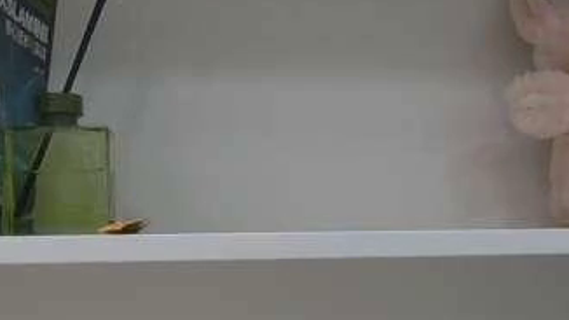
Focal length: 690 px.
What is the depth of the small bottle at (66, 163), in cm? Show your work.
True span ≈ 8.5 cm
Edges: (4, 163), (109, 163)
Span in the image = 109 − 4 = 105 px
Depth = focal length × true span ÷ span in the image = 690 × 8.5 ÷ 105 = 55.9 cm
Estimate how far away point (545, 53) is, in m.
0.670
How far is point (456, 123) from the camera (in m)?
0.727
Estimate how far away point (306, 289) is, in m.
0.717
